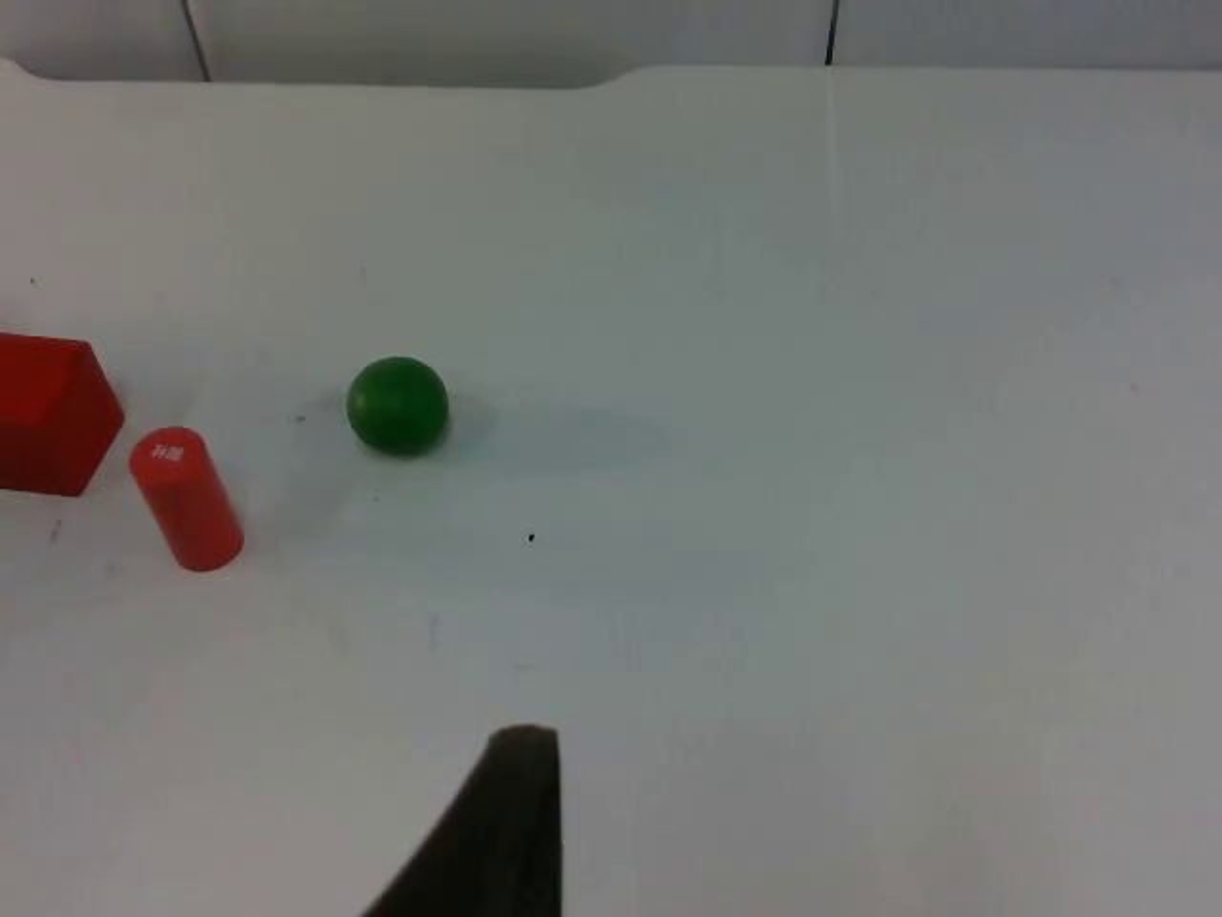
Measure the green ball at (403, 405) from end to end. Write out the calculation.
Real span ≈ 4.3 cm
Opposite edges: (346, 405), (447, 405)
Span in pixels = 447 - 346 = 101 px
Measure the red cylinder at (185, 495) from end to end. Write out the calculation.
Real span ≈ 6.3 cm
Opposite edges: (156, 430), (217, 566)
Span in pixels = √((217 - 156)² + (566 - 430)²) = 149 px
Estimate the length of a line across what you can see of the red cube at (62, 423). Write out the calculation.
Real span ≈ 6.6 cm
Opposite edges: (62, 341), (62, 493)
Span in pixels = 493 - 341 = 152 px
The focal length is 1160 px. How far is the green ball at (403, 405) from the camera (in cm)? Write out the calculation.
Distance from the camera = focal length × real span / span in pixels = 1160 × 4.3 / 101 = 49.4 cm
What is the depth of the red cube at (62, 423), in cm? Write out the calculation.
Distance from the camera = focal length × real span / span in pixels = 1160 × 6.6 / 152 = 50.4 cm
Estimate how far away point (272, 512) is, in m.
0.50
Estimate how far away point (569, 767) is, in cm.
42.4
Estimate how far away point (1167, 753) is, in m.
0.42
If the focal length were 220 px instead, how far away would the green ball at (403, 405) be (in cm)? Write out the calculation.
Distance from the camera = focal length × real span / span in pixels = 220 × 4.3 / 101 = 9.4 cm
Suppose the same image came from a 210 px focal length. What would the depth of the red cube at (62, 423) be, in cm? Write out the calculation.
Distance from the camera = focal length × real span / span in pixels = 210 × 6.6 / 152 = 9.1 cm
